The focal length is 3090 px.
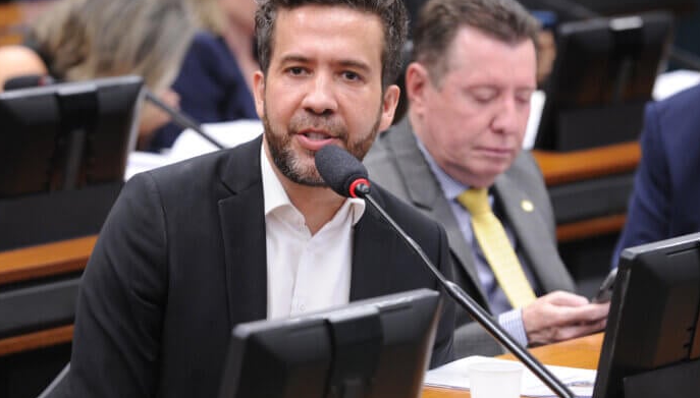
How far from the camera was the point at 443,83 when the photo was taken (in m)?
5.56

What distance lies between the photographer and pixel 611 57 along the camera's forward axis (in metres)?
7.74

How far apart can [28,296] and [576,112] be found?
246cm

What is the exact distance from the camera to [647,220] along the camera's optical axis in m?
5.98

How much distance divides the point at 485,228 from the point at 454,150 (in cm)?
21

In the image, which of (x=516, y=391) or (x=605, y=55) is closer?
(x=516, y=391)

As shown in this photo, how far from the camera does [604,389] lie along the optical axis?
3654 millimetres

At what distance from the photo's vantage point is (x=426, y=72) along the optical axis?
5.61m

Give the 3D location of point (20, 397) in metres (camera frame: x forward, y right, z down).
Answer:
(5.93, -0.63, 0.38)

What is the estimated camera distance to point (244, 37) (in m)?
8.68

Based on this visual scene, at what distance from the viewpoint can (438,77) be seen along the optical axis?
219 inches

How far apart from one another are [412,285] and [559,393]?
36.1 inches

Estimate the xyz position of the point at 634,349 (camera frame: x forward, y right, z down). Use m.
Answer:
(3.64, 0.33, 0.18)

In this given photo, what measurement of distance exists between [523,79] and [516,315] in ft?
1.92

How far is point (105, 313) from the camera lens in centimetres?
394

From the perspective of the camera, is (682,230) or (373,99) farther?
(682,230)

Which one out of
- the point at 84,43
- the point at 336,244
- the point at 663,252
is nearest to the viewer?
the point at 663,252

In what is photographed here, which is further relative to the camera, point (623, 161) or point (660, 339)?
point (623, 161)

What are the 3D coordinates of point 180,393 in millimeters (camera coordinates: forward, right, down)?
(4042, -221, 255)

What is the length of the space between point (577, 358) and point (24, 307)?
1380 millimetres

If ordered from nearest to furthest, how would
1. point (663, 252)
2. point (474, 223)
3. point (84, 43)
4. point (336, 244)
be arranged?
point (663, 252) < point (336, 244) < point (474, 223) < point (84, 43)

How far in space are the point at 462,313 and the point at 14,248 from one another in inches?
35.0

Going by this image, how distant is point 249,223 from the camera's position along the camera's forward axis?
4151mm
